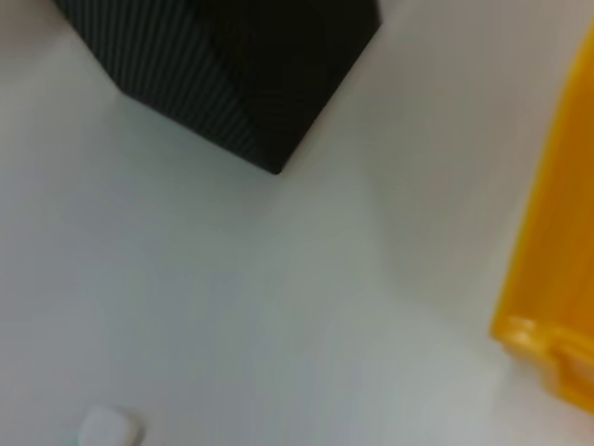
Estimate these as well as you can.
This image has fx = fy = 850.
[request] How far are point 536,442 and the spot at 222,20 from each other?
[reply] 14.5cm
[request] From this vantage point, how far off is point 437,431?
[reply] 24.7cm
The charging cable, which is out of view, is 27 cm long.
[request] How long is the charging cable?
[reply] 27 cm
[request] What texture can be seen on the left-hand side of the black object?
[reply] It has a row of narrow parallel ridges.
[request] Could you work out the distance between point 3,327 and point 461,10?
[reply] 19.0cm
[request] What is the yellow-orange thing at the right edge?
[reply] It looks like part of a plastic tray or bin, though it is cut off by the edge of the photo.
[request] What's the depth to the spot at 222,20?
[reply] 21.7cm
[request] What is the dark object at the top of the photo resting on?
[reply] It is resting on a plain pale surface.
